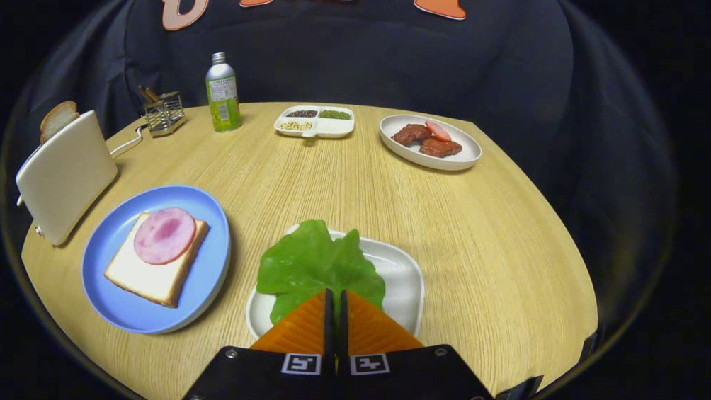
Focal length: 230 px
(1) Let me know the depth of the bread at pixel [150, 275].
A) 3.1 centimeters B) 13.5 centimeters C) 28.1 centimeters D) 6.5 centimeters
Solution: B) 13.5 centimeters
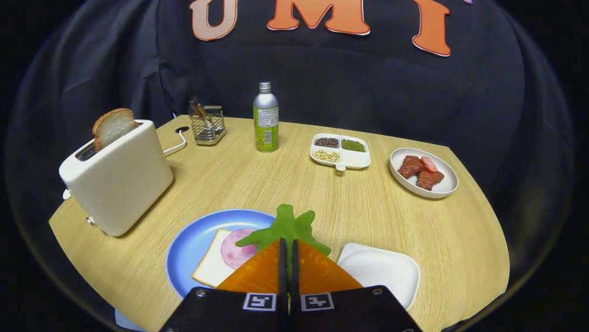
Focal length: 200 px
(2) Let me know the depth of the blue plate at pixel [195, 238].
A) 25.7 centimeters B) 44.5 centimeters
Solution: A) 25.7 centimeters
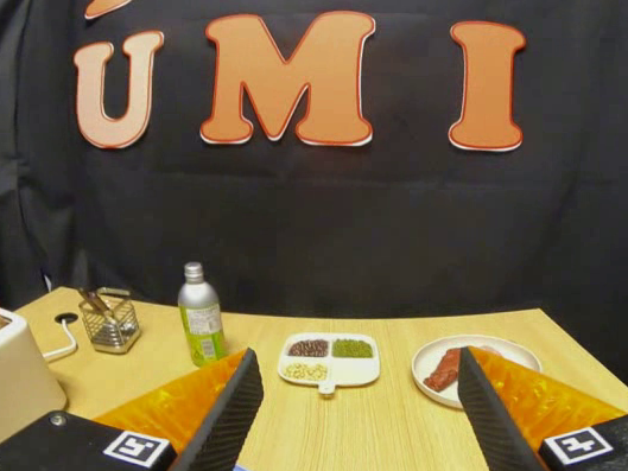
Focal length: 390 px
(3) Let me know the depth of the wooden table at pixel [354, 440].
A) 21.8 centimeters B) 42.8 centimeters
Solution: B) 42.8 centimeters
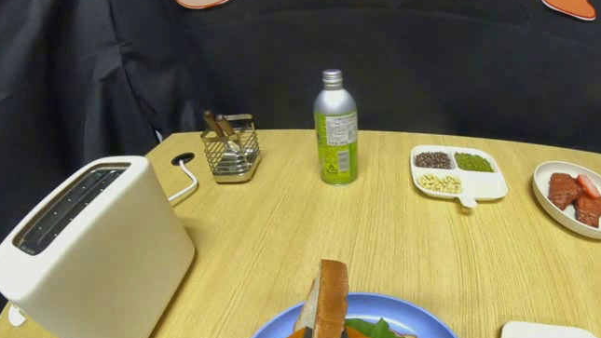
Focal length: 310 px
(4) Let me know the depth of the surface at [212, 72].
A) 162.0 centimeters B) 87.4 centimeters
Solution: B) 87.4 centimeters
